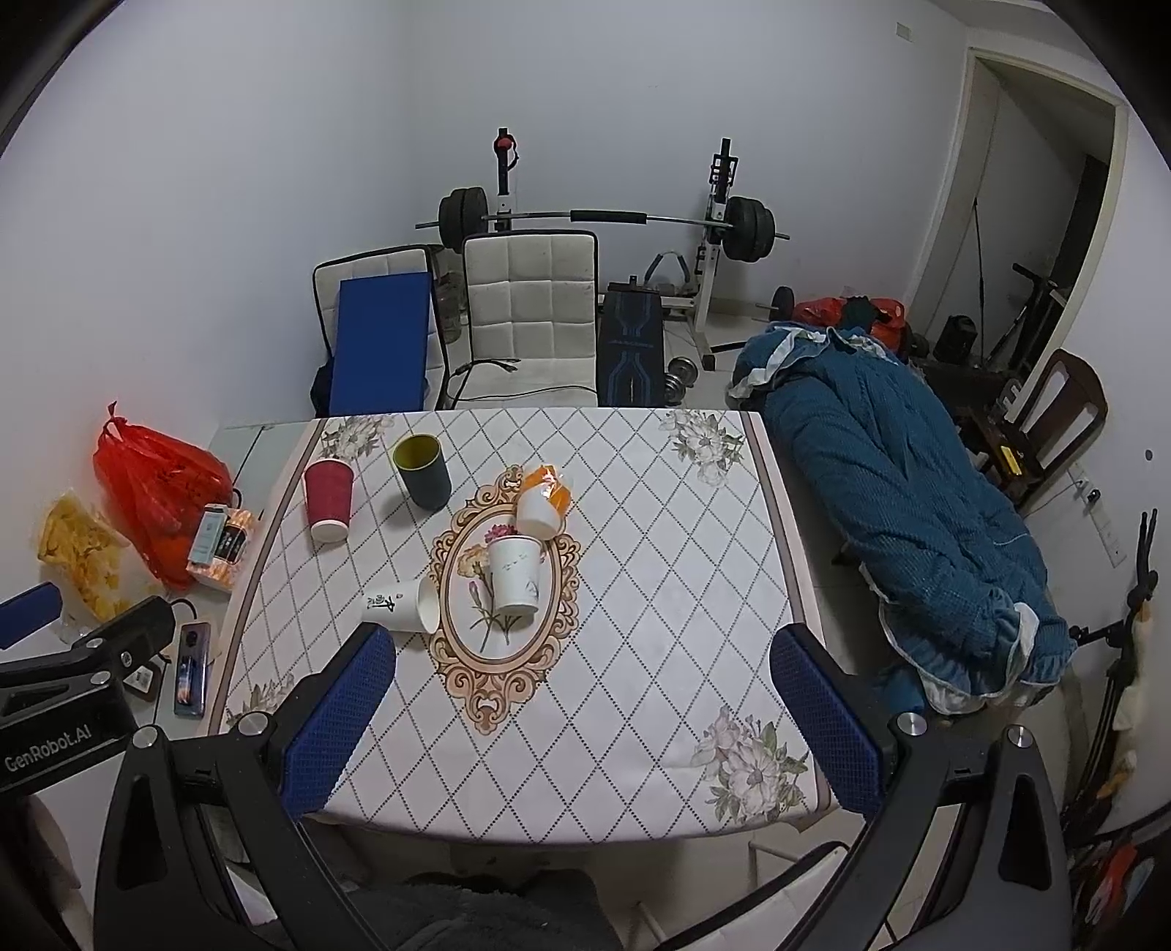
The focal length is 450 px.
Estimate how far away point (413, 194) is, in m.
1.71
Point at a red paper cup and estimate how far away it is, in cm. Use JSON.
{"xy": [328, 500], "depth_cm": 60.1}
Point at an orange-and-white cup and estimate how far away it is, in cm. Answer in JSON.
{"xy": [542, 503], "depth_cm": 59.9}
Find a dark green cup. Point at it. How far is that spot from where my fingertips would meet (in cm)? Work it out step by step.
Where the fingertips would meet: pixel (585, 621), depth ≈ 12.9 cm
Dark green cup: pixel (423, 470), depth ≈ 59.0 cm
Ahead = object depth - fingertip depth = 59.0 - 12.9 = 46.1 cm
Right of the fingertips ≈ -21.7 cm
Down from the fingertips ≈ -7.3 cm
Distance = √(ahead² + right² + down²) = √(46.1² + (-21.7)² + (-7.3)²) = 51.5 cm
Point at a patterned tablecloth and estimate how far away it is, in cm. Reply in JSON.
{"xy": [659, 586], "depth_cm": 59.7}
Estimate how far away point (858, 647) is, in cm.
123.7
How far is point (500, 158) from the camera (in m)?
1.53
